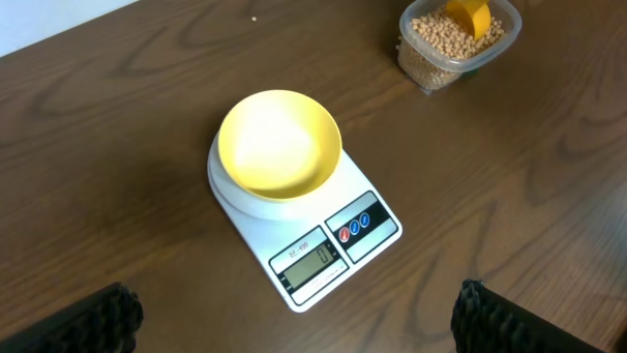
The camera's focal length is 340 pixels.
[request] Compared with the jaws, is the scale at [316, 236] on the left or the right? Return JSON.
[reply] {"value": "right"}
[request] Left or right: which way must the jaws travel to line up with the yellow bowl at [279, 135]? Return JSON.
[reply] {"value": "left"}
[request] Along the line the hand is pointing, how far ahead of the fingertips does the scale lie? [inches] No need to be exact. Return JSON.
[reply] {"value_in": 9}
